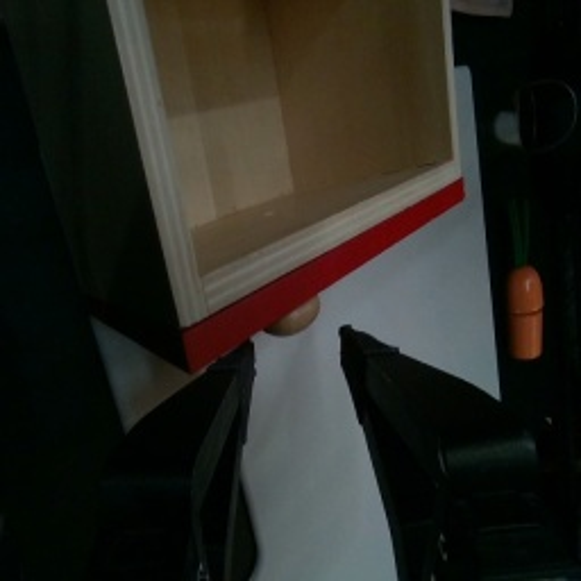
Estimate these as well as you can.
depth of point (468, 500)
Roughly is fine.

7 cm.

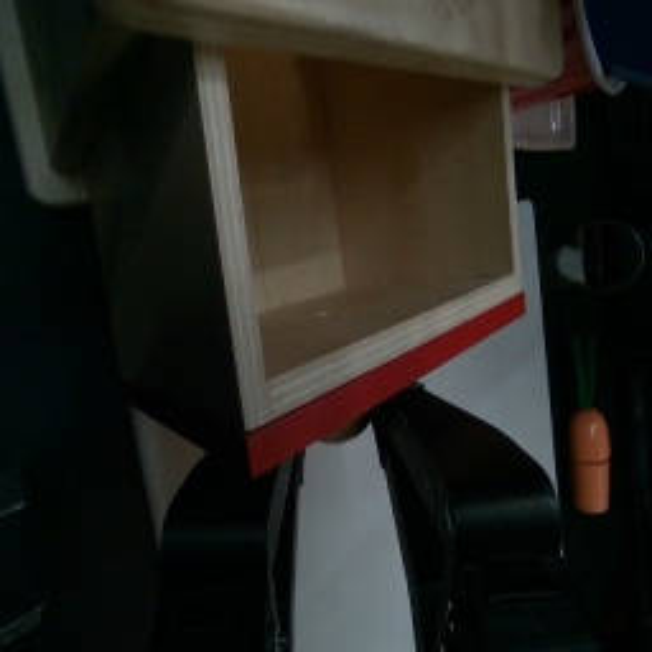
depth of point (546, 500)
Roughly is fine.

7 cm.

